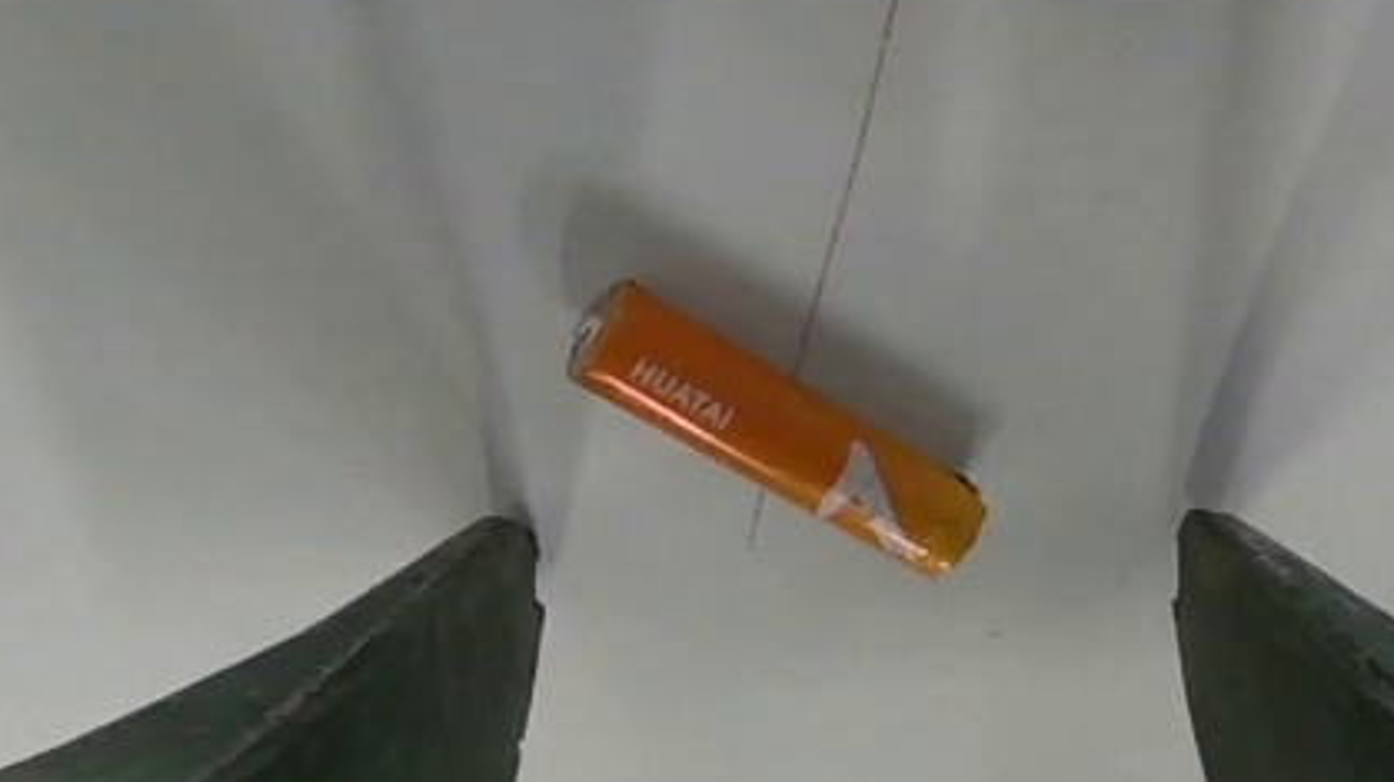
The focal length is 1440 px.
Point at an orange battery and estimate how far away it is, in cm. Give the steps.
Pixel: (657, 361)
Endpoints: (582, 319), (969, 540)
Size in pixels = √((969 − 582)² + (540 − 319)²) = 446 px
Physical size ≈ 4.4 cm
Depth = focal length × physical size ÷ size in pixels = 1440 × 4.4 ÷ 446 = 14.2 cm
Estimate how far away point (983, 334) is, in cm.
13.8
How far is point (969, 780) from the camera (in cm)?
17.7
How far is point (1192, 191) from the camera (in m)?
0.13
